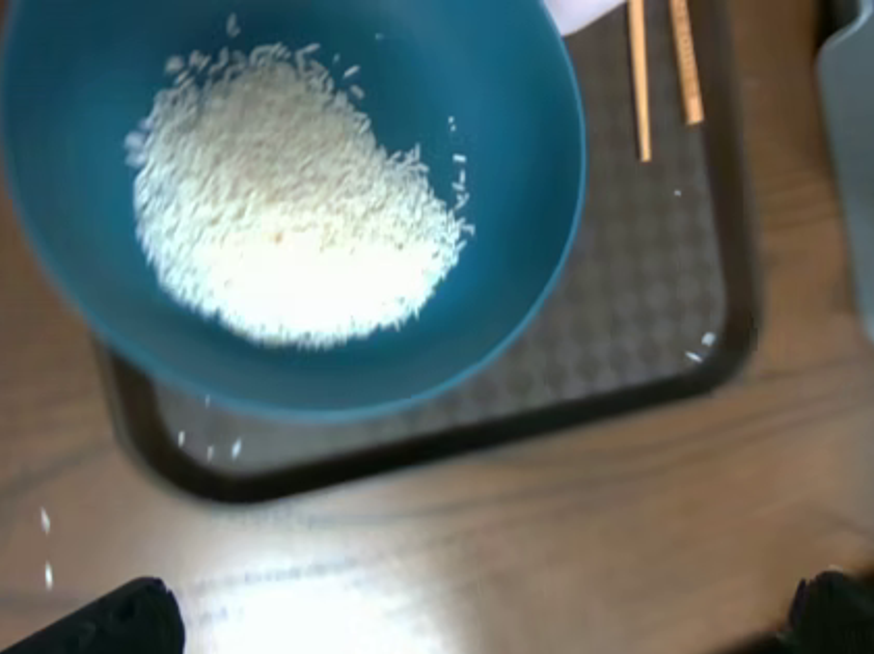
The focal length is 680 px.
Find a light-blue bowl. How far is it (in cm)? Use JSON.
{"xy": [461, 59], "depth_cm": 28.5}
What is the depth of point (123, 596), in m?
0.08
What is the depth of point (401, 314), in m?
0.29
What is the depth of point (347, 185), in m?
0.28
